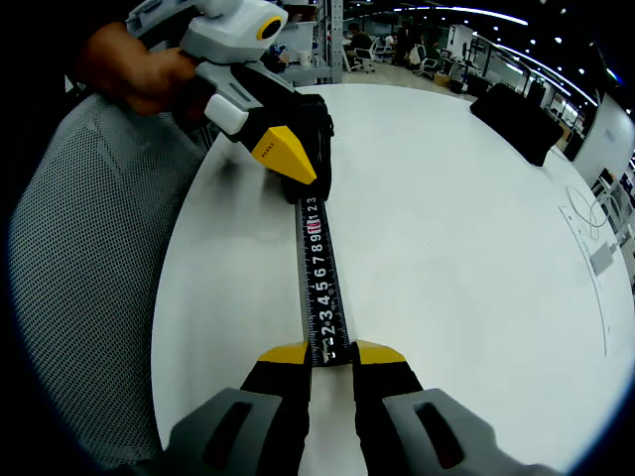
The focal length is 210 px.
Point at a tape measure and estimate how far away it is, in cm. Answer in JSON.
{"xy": [320, 297], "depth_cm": 13.0}
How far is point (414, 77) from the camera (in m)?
2.92
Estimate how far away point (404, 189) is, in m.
0.20
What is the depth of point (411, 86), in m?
2.51
